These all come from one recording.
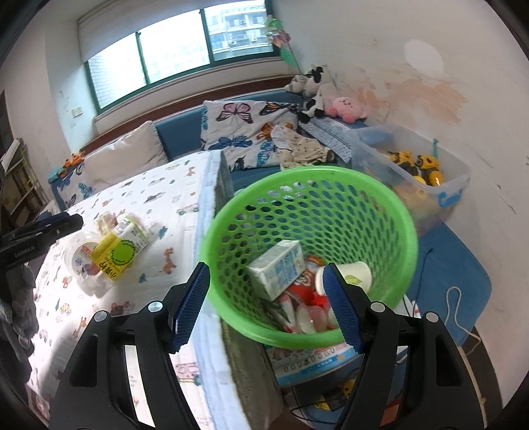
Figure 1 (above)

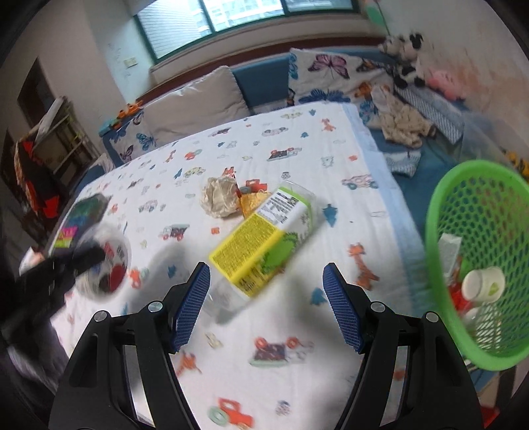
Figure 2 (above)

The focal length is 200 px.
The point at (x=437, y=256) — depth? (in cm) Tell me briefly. 13.5cm from the camera.
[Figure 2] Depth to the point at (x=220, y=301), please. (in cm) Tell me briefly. 19.8cm or so.
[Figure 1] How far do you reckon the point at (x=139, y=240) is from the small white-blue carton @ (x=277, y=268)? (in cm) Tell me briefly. Straight line: 23.5cm.
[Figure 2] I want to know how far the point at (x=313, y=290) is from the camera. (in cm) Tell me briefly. 18.1cm or so.
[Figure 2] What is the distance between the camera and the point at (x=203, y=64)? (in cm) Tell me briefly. I'd estimate 111.8cm.
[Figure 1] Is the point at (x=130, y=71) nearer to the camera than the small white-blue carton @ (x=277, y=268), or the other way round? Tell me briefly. The small white-blue carton @ (x=277, y=268) sits closer.
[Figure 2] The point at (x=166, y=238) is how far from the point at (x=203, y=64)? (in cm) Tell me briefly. My estimate is 141.2cm.
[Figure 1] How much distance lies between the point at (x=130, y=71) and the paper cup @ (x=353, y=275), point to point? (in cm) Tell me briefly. roughly 241.0cm
